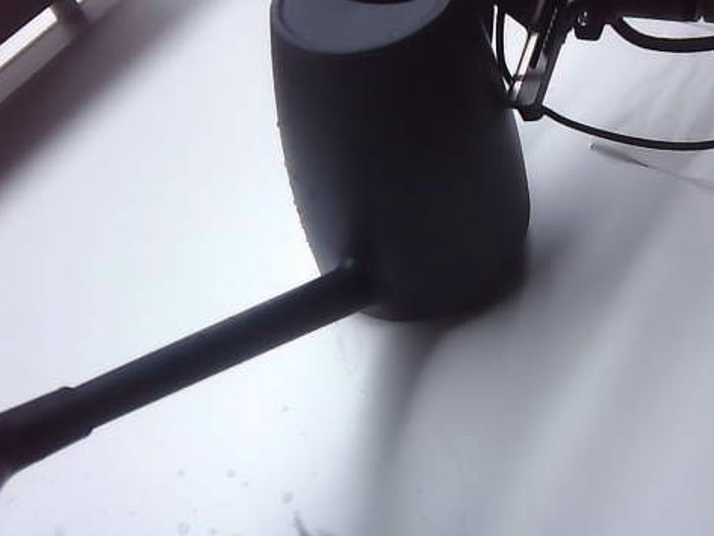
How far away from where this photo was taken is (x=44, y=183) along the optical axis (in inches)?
21.33

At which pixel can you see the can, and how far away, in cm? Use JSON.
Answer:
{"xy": [406, 150], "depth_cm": 32.2}

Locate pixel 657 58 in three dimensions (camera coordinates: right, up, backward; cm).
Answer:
(21.9, 15.3, -49.5)

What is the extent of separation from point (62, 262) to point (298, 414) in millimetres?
213

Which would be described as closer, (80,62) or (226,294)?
(226,294)

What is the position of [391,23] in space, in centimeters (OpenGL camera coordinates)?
(1.5, 10.4, -29.9)

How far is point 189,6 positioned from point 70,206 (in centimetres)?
22.4

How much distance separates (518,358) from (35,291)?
32.4 centimetres

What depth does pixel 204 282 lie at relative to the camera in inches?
18.13

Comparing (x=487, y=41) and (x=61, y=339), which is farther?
(x=61, y=339)

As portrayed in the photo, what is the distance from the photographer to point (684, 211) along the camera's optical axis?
0.42m

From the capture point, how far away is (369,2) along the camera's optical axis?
0.34 meters

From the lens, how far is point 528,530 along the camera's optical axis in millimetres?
331

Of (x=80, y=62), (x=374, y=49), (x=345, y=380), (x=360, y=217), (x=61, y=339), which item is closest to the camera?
(x=374, y=49)

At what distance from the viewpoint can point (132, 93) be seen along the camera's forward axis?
0.58 m

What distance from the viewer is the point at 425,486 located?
1.162 feet

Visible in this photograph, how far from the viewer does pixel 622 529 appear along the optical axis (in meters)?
0.32

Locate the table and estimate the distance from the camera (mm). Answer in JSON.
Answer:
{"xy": [648, 439], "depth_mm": 344}

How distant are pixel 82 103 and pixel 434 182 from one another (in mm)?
371
